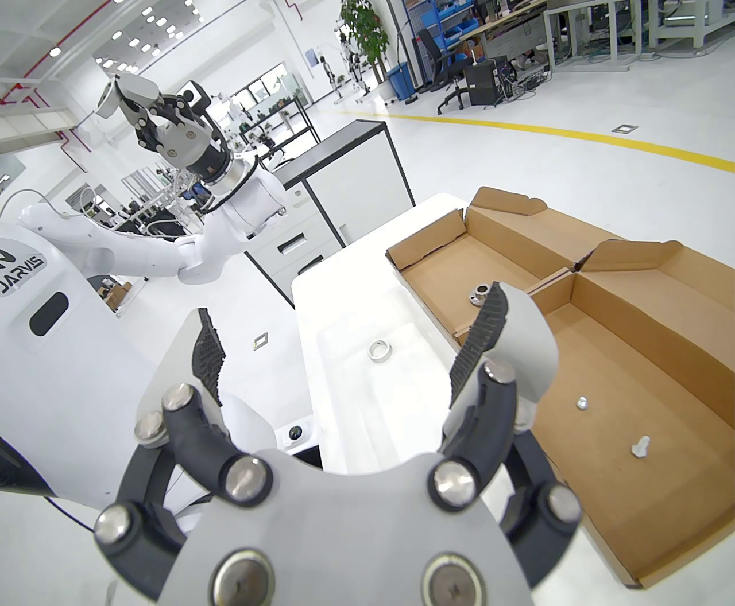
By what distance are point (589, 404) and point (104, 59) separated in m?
7.400

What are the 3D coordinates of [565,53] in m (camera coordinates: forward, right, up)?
(2.937, 2.561, 2.880)

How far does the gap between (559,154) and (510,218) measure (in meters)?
1.849

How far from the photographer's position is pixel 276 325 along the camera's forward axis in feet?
6.233

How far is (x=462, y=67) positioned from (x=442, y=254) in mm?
3667

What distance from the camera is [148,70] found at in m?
4.592

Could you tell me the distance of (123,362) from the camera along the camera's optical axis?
387 mm

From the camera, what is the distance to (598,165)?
160.8 cm

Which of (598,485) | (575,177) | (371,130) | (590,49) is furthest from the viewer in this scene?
(590,49)

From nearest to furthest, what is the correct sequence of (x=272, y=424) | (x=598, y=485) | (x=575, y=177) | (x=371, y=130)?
(x=598, y=485) < (x=371, y=130) < (x=272, y=424) < (x=575, y=177)

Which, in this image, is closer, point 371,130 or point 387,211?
point 371,130

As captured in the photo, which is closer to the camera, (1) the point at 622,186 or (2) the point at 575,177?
(1) the point at 622,186

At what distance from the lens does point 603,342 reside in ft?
1.264

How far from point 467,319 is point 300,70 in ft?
20.950

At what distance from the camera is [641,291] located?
0.372m

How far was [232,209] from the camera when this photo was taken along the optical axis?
486mm

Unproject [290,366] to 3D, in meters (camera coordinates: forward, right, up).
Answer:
(1.550, -0.343, -0.404)

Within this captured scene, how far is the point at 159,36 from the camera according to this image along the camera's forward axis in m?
4.398

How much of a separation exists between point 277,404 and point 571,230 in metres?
1.394

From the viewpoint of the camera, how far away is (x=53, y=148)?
4.706 metres

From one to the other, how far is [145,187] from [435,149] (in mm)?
5195

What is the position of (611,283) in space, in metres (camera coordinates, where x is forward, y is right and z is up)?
(0.388, 0.392, 0.018)

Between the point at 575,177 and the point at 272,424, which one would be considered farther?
the point at 575,177
